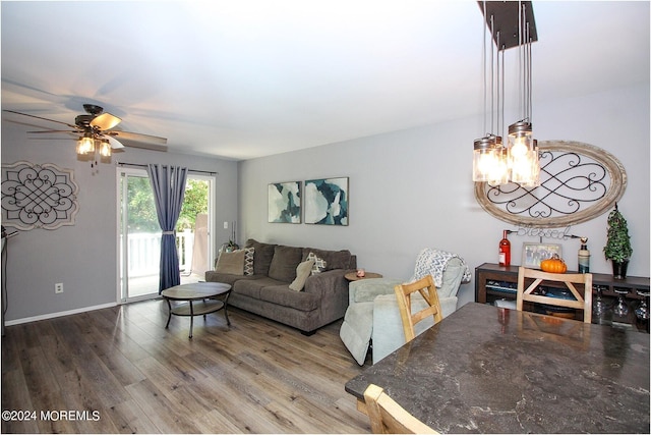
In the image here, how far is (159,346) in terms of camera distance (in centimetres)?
318

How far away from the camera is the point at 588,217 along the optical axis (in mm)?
2725

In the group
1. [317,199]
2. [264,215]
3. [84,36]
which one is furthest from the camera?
[264,215]

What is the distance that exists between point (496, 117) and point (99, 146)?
3.89 m

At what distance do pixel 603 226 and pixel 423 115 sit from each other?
1.89 meters

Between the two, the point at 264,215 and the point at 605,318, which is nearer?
the point at 605,318

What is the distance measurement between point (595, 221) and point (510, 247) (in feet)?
2.27

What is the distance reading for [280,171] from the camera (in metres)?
5.38

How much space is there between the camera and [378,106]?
302cm

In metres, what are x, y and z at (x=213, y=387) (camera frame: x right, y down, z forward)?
(-0.89, 1.34, 2.44)

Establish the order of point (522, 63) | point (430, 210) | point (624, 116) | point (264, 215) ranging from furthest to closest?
point (264, 215) > point (430, 210) > point (624, 116) > point (522, 63)

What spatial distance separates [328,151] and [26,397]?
4.01 m

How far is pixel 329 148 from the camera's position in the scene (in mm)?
4645

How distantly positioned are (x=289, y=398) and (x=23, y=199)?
4080mm

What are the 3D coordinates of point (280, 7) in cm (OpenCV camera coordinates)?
(-23, -107, 158)

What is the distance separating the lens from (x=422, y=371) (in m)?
1.18

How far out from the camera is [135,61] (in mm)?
2152

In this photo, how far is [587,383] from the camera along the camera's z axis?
1104 mm

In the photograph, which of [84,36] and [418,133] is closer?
[84,36]

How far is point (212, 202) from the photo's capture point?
5.85 meters

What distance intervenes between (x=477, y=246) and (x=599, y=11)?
2.19 meters

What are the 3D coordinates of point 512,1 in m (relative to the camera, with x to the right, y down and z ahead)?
(0.89, -1.03, 1.48)
